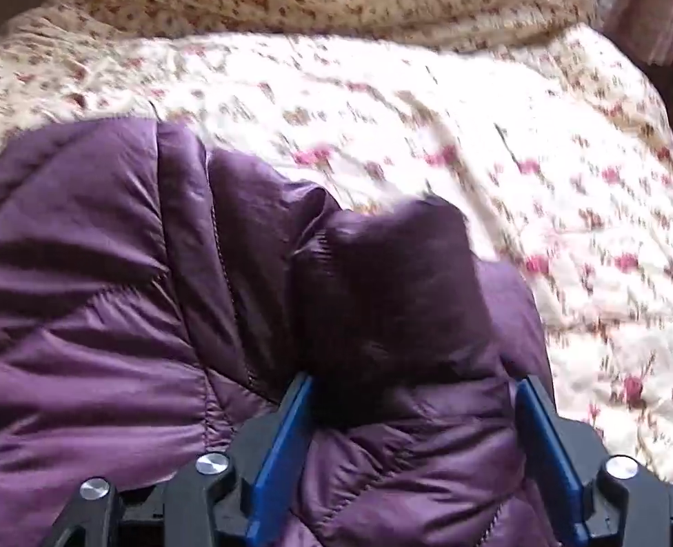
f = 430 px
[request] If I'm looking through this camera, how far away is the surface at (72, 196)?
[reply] around 118 millimeters
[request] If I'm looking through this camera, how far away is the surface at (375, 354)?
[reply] around 111 millimeters
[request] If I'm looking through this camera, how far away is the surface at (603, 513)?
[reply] around 55 millimeters
